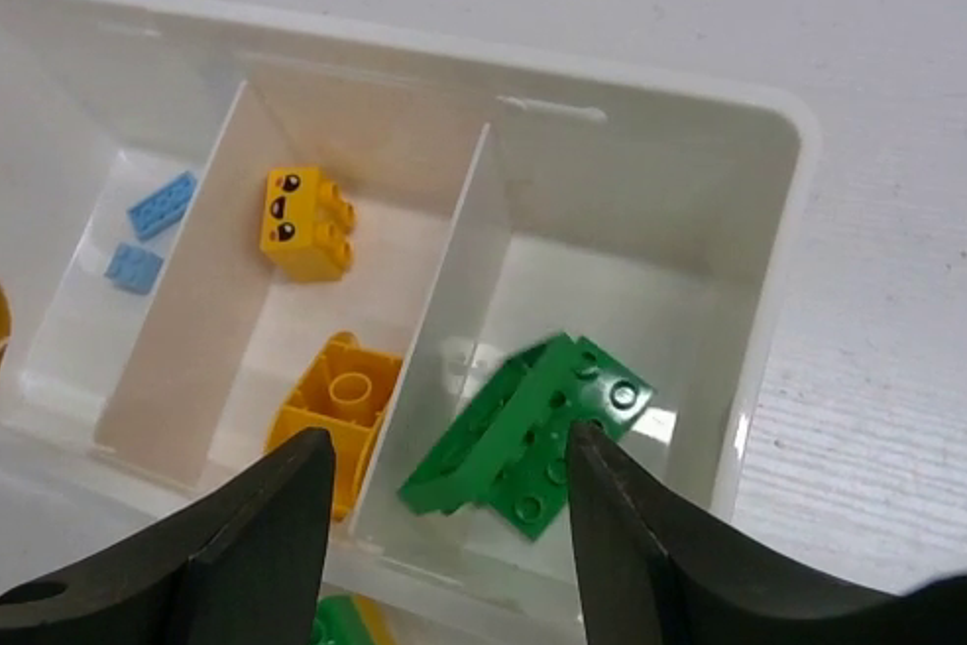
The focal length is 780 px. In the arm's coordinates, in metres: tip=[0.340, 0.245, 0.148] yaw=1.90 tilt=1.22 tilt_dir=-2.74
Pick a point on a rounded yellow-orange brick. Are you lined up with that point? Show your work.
Rounded yellow-orange brick: at (344, 413)
Where the gripper would land if lowered vertically: (521, 504)
Gap right in the image ~ -0.051 m
Gap up in the image ~ 0.027 m
Image right, in the arm's axes = (cos(yaw), sin(yaw)) = (cos(1.90), sin(1.90)) = (-0.323, 0.946)
Image up, in the arm's axes = (-sin(yaw), cos(yaw)) = (-0.946, -0.323)
Move = gap right * image right + gap up * image up = -0.051 * (-0.323, 0.946) + 0.027 * (-0.946, -0.323) = (-0.009, -0.057) m
Goal = tip + move = (0.340, 0.245) + (-0.009, -0.057) = (0.331, 0.188) m
Length of the move = sqrt((-0.009)**2 + (-0.057)**2) = 0.058 m
Lined up (within 0.02 m)? 0.058 >= 0.02, so no
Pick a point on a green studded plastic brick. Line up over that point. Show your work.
Green studded plastic brick: at (513, 429)
Where the gripper would land if lowered vertically: (521, 504)
Gap right in the image ~ 0.000 m
Gap up in the image ~ 0.021 m
Image right, in the arm's axes = (cos(yaw), sin(yaw)) = (cos(1.90), sin(1.90)) = (-0.323, 0.946)
Image up, in the arm's axes = (-sin(yaw), cos(yaw)) = (-0.946, -0.323)
Move = gap right * image right + gap up * image up = 0.000 * (-0.323, 0.946) + 0.021 * (-0.946, -0.323) = (-0.020, -0.007) m
Goal = tip + move = (0.340, 0.245) + (-0.020, -0.007) = (0.320, 0.238) m
Length of the move = sqrt((-0.020)**2 + (-0.007)**2) = 0.021 m
Lined up already (within 0.02 m)? 0.021 >= 0.02, so no
